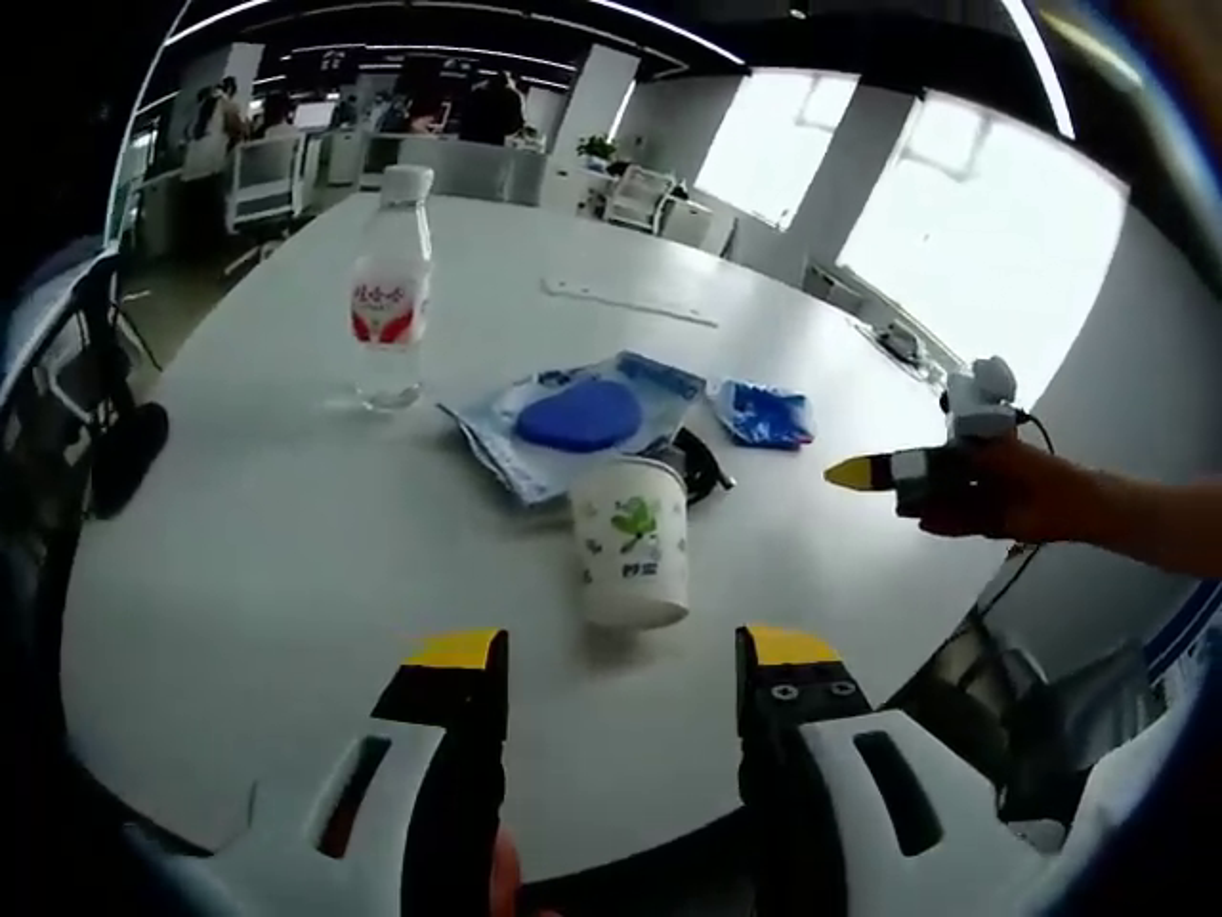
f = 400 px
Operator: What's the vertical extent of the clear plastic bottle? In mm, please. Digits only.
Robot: 165
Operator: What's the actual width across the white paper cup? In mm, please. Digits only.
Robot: 57
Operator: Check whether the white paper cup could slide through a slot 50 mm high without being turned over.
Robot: no
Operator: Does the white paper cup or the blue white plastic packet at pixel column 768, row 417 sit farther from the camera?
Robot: blue white plastic packet
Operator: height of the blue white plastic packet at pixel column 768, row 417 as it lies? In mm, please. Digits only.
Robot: 32
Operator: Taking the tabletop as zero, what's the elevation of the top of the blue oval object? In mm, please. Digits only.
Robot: 24
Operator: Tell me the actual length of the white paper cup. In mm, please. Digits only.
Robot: 89
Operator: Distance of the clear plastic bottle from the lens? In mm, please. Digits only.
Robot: 190
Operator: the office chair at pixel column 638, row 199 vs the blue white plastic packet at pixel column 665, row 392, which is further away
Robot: office chair
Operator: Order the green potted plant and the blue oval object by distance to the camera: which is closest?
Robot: blue oval object
